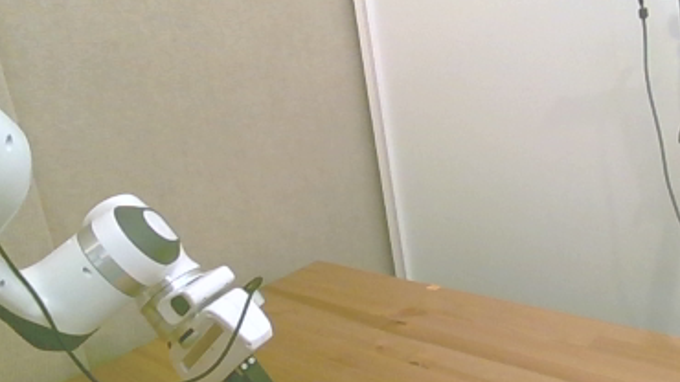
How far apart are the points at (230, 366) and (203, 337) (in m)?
0.050
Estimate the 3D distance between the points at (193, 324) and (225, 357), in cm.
5.3
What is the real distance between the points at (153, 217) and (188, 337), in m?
0.151
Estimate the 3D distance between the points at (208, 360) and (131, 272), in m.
0.166
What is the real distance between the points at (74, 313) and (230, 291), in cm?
16.1
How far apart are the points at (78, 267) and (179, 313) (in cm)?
12.5
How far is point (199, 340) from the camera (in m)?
0.874
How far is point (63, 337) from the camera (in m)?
0.766
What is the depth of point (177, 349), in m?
0.910
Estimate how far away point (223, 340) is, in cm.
83.6
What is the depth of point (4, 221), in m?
0.620
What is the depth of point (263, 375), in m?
0.861
